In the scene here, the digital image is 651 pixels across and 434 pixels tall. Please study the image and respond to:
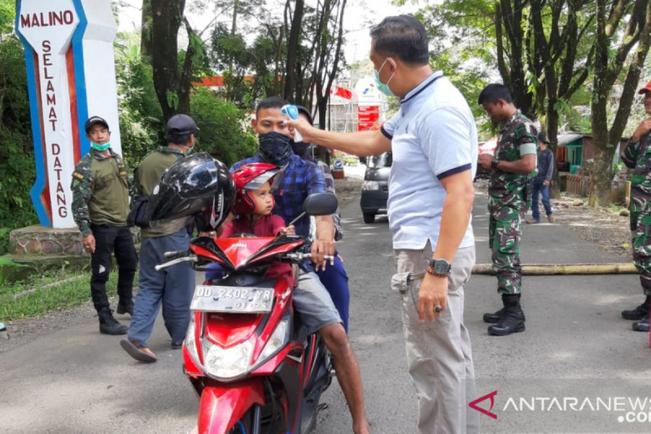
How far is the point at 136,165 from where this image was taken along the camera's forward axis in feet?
39.1

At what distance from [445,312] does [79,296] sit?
5.30 metres

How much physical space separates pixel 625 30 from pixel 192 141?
47.1 feet

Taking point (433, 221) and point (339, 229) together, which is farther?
point (339, 229)

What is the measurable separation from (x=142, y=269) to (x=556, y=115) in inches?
644

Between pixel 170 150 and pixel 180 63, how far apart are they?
12063 mm

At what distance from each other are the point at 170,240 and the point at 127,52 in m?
9.80

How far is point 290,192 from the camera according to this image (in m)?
3.52

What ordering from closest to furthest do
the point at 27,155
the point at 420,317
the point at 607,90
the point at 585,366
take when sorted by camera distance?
1. the point at 420,317
2. the point at 585,366
3. the point at 27,155
4. the point at 607,90

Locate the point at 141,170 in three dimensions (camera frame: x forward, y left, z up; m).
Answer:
(5.23, 1.58, 0.40)

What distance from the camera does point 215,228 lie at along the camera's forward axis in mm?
3037

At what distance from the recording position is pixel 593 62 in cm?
1609

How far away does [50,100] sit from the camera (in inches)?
331

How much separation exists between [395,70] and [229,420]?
5.35ft

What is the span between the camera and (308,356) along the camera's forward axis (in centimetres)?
309

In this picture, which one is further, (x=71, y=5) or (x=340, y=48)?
(x=340, y=48)

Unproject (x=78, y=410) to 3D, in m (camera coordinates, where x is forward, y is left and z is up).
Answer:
(3.93, 1.60, -1.25)

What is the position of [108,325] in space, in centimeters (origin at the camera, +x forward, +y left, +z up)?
(558, 199, -99)

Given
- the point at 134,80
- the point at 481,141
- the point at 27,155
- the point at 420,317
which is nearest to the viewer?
the point at 420,317

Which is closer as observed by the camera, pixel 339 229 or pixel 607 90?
pixel 339 229

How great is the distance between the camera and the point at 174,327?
4996 mm

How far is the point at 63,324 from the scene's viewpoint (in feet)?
19.7

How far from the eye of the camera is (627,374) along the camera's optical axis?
13.8 ft
